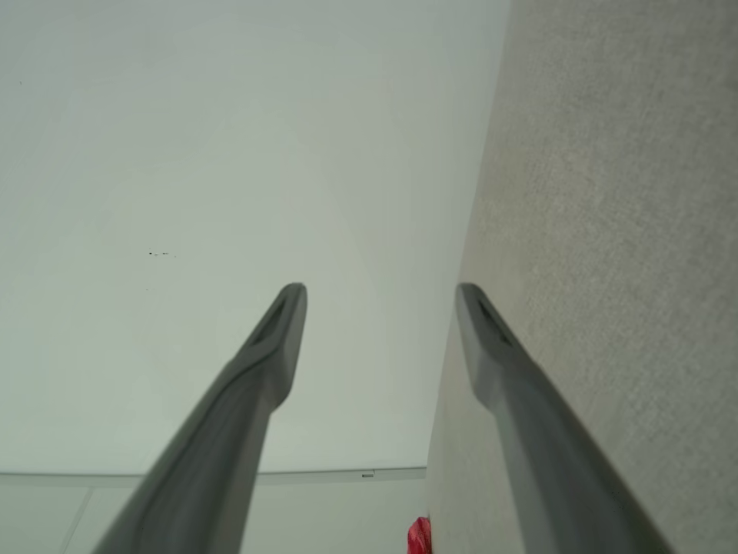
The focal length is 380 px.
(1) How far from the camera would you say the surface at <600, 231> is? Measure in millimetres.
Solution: 168 millimeters
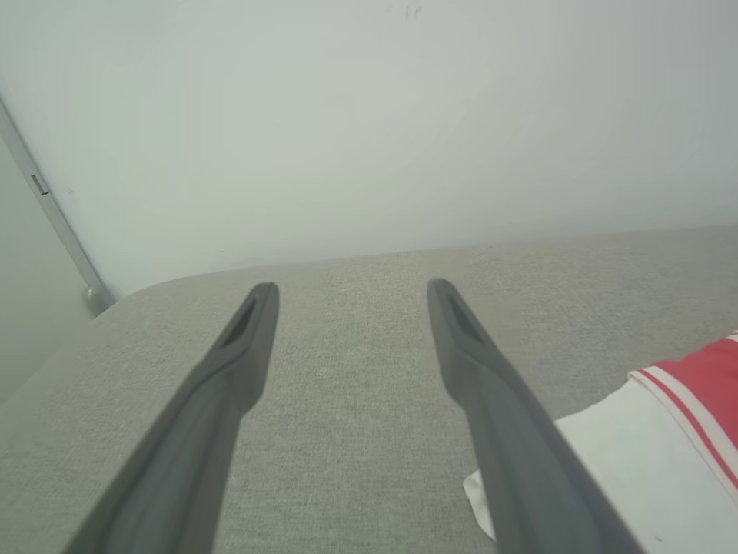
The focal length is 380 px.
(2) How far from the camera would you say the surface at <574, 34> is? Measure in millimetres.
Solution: 476 millimeters
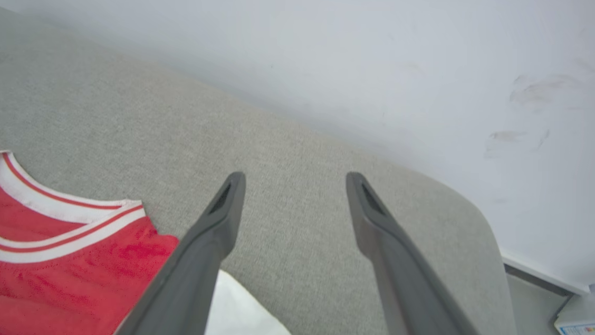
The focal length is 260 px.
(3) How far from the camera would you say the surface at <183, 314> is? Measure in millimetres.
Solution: 60 millimeters
